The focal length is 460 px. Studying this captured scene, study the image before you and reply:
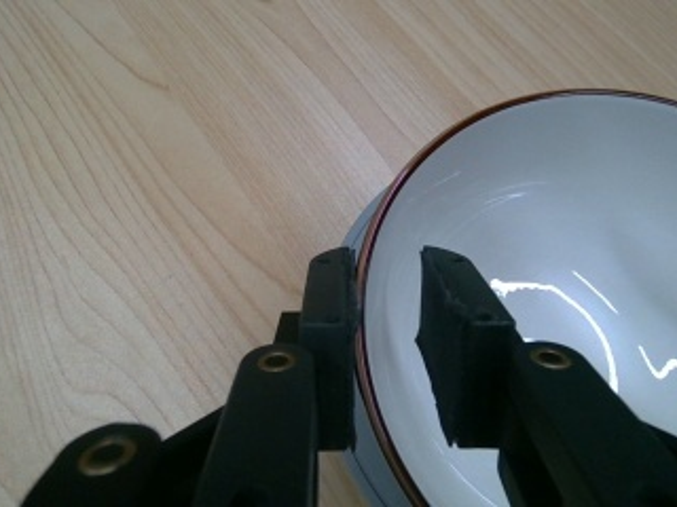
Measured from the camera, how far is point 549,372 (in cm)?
6.4

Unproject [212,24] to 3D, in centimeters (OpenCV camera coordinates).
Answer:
(-5.7, -10.4, 20.8)

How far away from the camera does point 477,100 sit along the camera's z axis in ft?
0.639

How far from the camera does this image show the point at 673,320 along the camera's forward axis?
0.437 ft

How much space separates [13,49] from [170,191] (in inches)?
4.05

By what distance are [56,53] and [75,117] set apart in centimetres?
3.6

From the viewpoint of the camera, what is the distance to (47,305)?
163mm

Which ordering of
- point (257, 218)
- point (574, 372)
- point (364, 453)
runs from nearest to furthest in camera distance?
point (574, 372), point (364, 453), point (257, 218)

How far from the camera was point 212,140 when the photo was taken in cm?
18.7

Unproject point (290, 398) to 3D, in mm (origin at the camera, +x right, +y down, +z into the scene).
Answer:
(-6, 19, 60)

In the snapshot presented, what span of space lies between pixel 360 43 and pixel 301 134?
54 millimetres

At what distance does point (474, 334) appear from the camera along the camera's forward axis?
71mm

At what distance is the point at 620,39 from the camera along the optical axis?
0.207 metres

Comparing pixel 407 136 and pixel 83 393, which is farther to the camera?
pixel 407 136

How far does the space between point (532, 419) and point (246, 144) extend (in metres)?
0.155

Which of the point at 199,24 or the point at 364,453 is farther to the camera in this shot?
the point at 199,24

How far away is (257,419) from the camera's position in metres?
0.057

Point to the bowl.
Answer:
(623,263)
